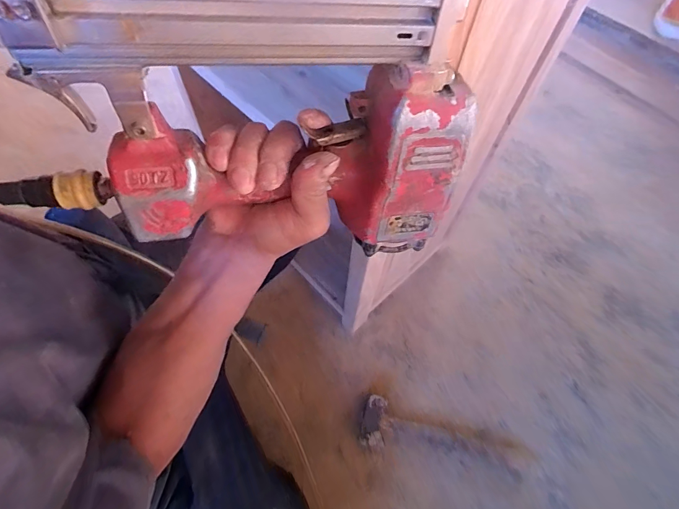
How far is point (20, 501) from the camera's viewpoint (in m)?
0.19

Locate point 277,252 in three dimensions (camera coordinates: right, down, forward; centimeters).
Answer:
(-5.0, -0.2, 29.4)

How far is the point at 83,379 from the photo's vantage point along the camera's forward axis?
30.8cm

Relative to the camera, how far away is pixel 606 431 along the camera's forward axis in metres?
0.72

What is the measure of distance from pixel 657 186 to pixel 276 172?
4.170 ft

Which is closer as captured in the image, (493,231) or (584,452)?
(584,452)

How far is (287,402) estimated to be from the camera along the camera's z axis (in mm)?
862

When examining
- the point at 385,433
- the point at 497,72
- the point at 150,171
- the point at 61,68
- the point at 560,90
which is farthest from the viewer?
the point at 560,90

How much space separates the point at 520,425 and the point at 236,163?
0.74 m

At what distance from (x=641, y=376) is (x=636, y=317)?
135mm

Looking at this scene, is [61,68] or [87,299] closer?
[61,68]

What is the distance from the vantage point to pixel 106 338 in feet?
1.09

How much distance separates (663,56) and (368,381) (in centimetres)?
160.4

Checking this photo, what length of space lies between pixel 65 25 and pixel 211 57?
2.56 inches

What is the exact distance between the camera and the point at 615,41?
1.39 m

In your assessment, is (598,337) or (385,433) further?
(598,337)

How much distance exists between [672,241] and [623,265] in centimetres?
20.2

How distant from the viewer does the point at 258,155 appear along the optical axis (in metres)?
0.25

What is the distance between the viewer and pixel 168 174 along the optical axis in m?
0.23

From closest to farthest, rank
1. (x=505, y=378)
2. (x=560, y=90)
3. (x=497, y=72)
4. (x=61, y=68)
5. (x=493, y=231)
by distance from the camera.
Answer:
(x=61, y=68) → (x=497, y=72) → (x=505, y=378) → (x=493, y=231) → (x=560, y=90)

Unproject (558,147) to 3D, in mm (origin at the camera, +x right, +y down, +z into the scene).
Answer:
(697, -340, 1157)

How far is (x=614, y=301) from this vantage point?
86.2 centimetres

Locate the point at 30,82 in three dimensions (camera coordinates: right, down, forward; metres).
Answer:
(-0.162, -0.091, 0.195)
